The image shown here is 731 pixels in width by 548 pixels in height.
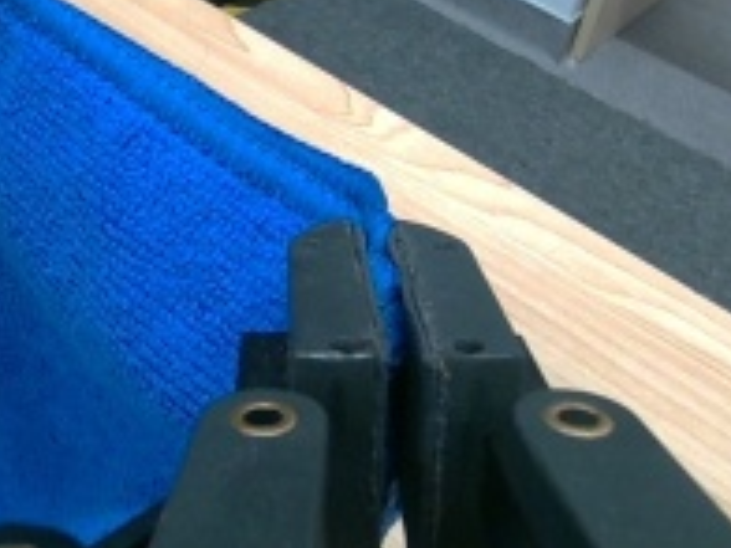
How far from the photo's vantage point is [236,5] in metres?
1.504

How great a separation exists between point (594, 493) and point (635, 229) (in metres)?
1.221

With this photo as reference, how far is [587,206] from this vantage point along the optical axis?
123.9 centimetres

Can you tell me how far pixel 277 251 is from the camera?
0.105 metres

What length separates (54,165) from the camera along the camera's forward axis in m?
0.135

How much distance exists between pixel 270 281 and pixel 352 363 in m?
0.034

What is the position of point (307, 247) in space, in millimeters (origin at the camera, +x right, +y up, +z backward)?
(-7, 3, -93)

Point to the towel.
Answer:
(76, 240)

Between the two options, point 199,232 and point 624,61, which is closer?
point 199,232

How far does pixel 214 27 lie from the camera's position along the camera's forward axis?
1.413 ft

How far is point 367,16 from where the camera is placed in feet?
4.991

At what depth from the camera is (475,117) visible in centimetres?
135.5

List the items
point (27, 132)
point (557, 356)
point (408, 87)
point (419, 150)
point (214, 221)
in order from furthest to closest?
point (408, 87) → point (419, 150) → point (557, 356) → point (27, 132) → point (214, 221)

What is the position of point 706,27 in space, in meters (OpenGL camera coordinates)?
(0.665, 0.484, -1.620)

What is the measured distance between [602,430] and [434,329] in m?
0.019

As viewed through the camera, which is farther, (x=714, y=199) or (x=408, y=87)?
(x=408, y=87)

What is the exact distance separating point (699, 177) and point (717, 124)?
0.505 feet

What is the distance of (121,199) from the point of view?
0.425 feet
